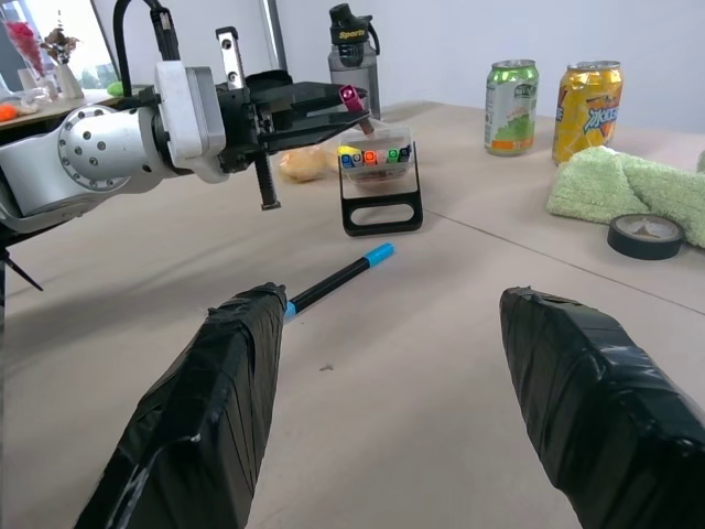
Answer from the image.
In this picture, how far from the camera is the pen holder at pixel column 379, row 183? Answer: 41.4 cm
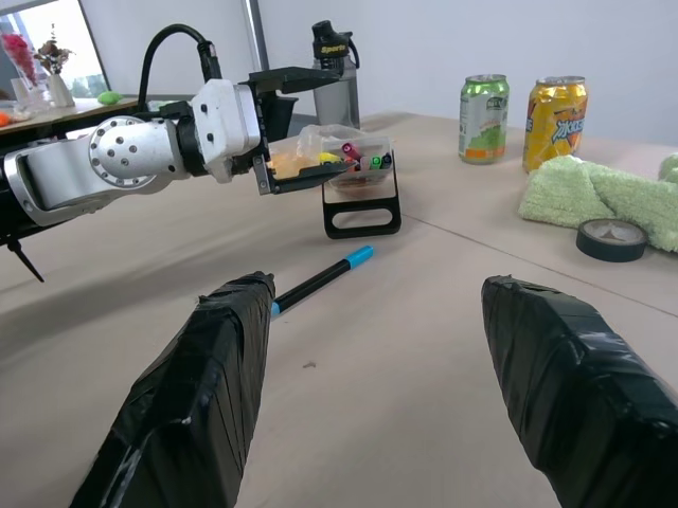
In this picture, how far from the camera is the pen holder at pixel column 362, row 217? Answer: 44.1 cm
